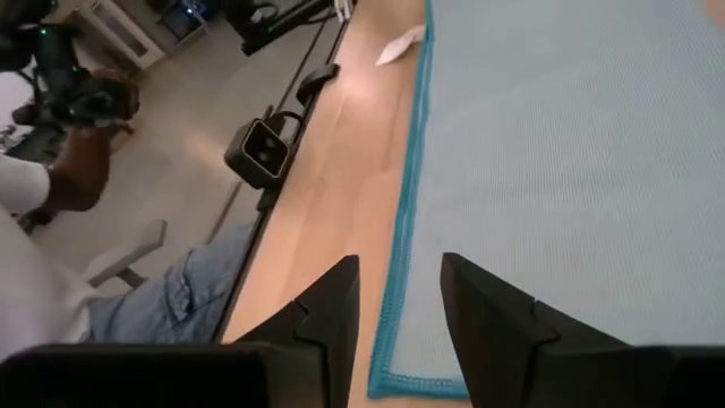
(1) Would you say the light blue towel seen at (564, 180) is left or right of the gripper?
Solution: My answer: right.
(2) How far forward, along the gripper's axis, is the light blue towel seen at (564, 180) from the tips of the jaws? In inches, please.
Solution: Looks like 3.2 inches.
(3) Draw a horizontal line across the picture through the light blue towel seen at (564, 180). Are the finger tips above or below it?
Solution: In the picture, the finger tips are below the light blue towel seen at (564, 180).
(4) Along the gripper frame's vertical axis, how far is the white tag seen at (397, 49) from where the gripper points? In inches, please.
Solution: Move 2.9 inches up.
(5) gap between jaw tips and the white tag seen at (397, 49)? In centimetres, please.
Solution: That's about 32.4 centimetres.
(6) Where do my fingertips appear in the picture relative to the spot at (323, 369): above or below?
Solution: In the picture, the fingertips are above the spot at (323, 369).
